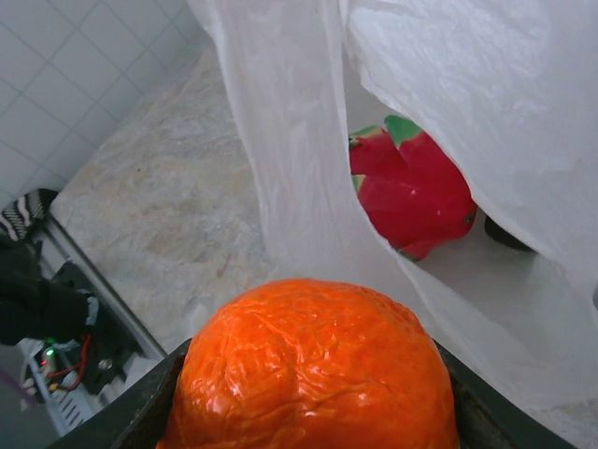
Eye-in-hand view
Work out how far the surface at (14, 276) is from the camera's viewpoint. I need it in cm. Round it. Roughly 34cm from the viewpoint.
What's the distance to the surface at (143, 71) from the camera position, in cm? Round it. About 68cm.
need distance the surface at (405, 333) to the surface at (382, 142)
I need it in cm. Round it. Around 22cm.
Does the surface at (72, 62) sit beyond the 30cm mark from the camera? (Y/N) Y
